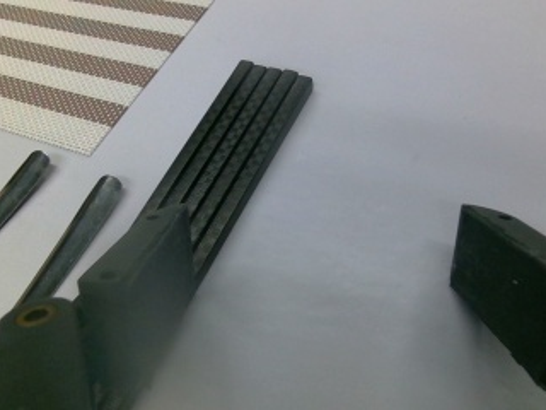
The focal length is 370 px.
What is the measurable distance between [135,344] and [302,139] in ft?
0.29

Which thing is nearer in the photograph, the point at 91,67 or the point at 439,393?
the point at 439,393

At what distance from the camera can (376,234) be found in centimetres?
11.1

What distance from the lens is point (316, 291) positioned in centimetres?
10.5

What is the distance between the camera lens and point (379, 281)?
10.4 cm

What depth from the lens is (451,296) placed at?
9.9 cm

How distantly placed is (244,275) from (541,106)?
119 millimetres

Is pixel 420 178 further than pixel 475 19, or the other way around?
pixel 475 19

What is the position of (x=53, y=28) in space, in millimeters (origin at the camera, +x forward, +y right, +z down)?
(186, -108, -87)

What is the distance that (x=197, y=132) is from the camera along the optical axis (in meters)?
0.13

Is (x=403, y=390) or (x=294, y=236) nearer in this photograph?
(x=403, y=390)

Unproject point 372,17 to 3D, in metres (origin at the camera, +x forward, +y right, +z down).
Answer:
(0.163, 0.045, -0.083)

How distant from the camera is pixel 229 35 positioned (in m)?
0.17

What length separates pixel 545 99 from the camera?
12.9cm

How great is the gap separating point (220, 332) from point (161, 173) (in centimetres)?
6.1

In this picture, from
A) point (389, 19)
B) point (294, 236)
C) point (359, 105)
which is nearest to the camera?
point (294, 236)

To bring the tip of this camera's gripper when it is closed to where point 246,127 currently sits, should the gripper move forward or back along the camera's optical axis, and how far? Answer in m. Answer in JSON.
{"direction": "forward", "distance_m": 0.020}

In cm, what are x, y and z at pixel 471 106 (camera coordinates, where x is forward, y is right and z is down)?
(13.1, 7.2, -3.6)

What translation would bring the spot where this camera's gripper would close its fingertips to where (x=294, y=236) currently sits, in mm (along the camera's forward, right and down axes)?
(2, -7, 4)

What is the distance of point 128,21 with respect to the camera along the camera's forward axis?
182 millimetres

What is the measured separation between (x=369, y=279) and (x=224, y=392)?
0.05m

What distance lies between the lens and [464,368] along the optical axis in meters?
0.09

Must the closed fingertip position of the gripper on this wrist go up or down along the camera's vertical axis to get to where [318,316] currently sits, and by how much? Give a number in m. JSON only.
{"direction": "down", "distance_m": 0.024}

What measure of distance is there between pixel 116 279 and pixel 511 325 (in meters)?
0.07

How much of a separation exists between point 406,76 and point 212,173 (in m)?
0.09

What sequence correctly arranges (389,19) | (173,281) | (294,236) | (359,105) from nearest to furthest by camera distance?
1. (173,281)
2. (294,236)
3. (359,105)
4. (389,19)

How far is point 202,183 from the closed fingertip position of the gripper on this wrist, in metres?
0.04
